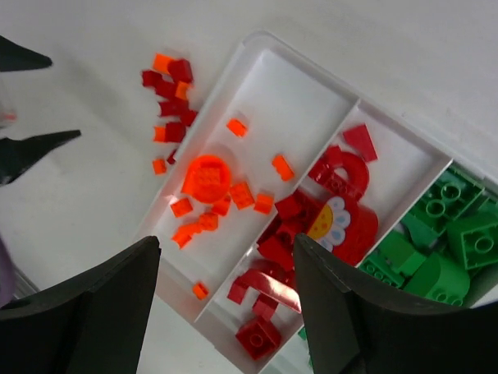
how far is the hand from the small orange brick seen at column 181, row 207 at the finger tips
Use centimeters.
19.2
how far do the fingers have to go forward to get to the small orange lego seen at column 239, row 192
Use centimeters.
12.2
If we only count the gripper's forward direction, how far is the green brick seen at column 440, row 279 from the fingertips (centimeters)?
2.2
